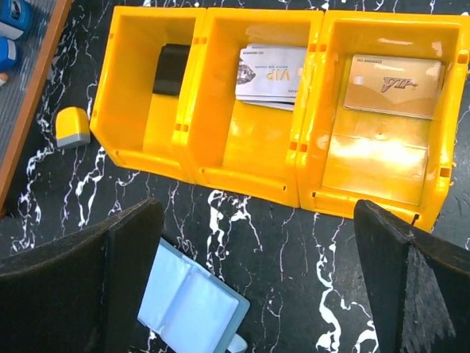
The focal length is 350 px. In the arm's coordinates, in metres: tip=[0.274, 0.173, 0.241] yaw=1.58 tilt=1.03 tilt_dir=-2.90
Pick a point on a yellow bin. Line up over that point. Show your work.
Yellow bin: at (377, 157)
Going straight down, the gripper lands at: (334, 205)
Offset right in the picture ≈ 0.037 m
Offset up in the picture ≈ 0.048 m
Picture right, in the arm's axes = (cos(yaw), sin(yaw)) = (cos(1.58), sin(1.58)) = (-0.009, 1.000)
Picture up, in the arm's axes = (-sin(yaw), cos(yaw)) = (-1.000, -0.009)
Move = offset right · picture right + offset up · picture up = 0.037 · (-0.009, 1.000) + 0.048 · (-1.000, -0.009) = (-0.048, 0.037) m
New position = tip + move = (0.274, 0.173) + (-0.048, 0.037) = (0.226, 0.210) m
Distance to move = √((-0.048)² + 0.037²) = 0.061 m
Lined up before the move (within 0.02 m)? 0.061 ≥ 0.02, so no
